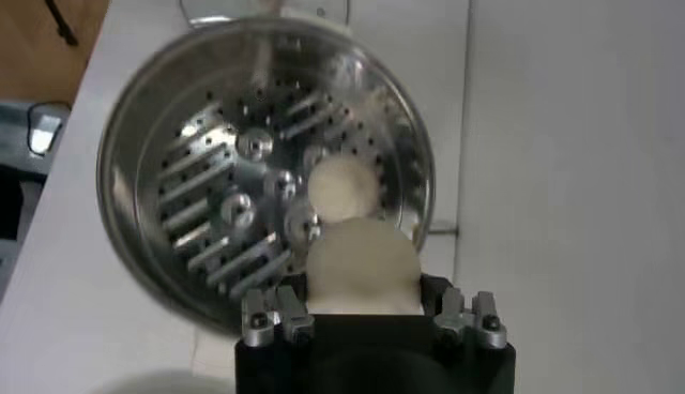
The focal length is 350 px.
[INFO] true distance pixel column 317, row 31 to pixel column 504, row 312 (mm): 405
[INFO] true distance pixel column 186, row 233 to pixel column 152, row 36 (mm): 368
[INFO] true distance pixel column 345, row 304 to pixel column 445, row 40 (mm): 608
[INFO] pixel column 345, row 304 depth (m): 0.21
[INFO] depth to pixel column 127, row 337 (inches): 18
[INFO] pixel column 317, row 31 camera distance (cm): 35
